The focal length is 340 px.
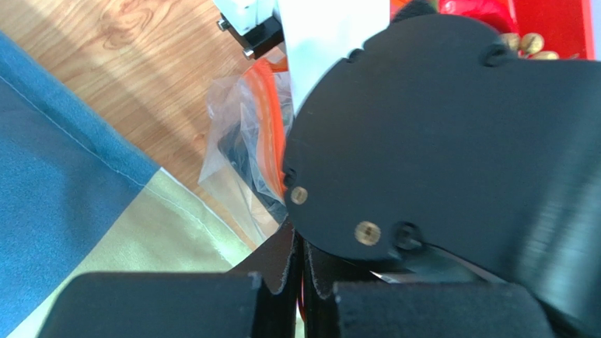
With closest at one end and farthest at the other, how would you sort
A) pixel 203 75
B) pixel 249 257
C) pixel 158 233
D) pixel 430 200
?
pixel 430 200, pixel 249 257, pixel 158 233, pixel 203 75

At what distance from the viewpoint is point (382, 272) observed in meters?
0.074

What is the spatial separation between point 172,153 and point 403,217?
259mm

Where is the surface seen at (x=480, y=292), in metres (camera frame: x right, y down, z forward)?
(0.018, 0.012, 0.032)

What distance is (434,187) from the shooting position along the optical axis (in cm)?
6.5

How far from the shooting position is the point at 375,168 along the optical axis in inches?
2.87

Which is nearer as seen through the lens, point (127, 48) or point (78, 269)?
point (78, 269)

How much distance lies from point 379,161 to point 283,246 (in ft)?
0.134

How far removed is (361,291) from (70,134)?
0.224 m

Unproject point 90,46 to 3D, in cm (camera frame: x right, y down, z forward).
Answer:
(-15.9, -9.3, 25.4)

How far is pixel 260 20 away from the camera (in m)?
0.127

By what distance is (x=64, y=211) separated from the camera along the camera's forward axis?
16.2 cm

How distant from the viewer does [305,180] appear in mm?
84

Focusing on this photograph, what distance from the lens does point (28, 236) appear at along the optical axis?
146 millimetres

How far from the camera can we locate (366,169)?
2.91 inches

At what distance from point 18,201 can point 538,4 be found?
1.708 ft

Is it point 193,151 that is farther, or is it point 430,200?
point 193,151

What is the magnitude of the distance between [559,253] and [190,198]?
221mm

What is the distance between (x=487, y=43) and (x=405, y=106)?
2.0cm

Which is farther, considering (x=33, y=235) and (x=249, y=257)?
(x=33, y=235)

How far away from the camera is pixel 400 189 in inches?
2.70

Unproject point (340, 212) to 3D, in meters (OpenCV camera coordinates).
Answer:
(0.009, 0.010, 0.075)

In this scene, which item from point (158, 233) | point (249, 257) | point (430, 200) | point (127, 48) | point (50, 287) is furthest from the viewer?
point (127, 48)
